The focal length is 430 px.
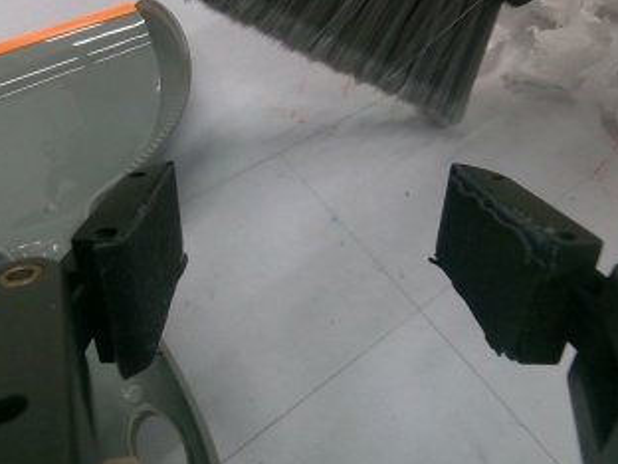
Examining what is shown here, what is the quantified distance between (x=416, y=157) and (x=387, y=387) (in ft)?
0.35

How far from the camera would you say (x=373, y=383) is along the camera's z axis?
0.496ft

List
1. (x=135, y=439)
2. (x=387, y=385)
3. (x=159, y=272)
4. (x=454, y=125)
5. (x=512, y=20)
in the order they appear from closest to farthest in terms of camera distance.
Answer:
(x=159, y=272), (x=135, y=439), (x=387, y=385), (x=454, y=125), (x=512, y=20)

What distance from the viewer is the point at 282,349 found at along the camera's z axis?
15.4 cm

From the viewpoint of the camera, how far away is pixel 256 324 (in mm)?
158

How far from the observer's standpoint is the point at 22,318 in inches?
2.51

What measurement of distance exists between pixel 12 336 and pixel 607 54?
1.025 ft

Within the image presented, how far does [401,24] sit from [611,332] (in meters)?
0.15

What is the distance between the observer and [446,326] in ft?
0.54

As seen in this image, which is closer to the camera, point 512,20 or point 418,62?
point 418,62

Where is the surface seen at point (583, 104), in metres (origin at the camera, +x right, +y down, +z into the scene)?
(0.144, -0.067, 0.233)

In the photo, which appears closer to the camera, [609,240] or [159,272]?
[159,272]

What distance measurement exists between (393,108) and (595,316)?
166mm

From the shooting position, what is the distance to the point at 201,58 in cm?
22.9

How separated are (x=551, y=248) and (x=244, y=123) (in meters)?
0.16

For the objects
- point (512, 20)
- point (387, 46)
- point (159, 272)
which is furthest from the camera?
point (512, 20)

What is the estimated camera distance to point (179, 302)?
160 millimetres

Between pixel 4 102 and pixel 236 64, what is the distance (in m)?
0.12

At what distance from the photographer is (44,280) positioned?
72 millimetres

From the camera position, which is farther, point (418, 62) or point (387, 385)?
point (418, 62)

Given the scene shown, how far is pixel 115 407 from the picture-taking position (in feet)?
0.39

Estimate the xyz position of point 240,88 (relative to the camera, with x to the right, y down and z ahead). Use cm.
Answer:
(-3.5, -7.4, 22.0)

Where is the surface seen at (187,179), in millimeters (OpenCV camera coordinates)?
(-54, -23, 188)
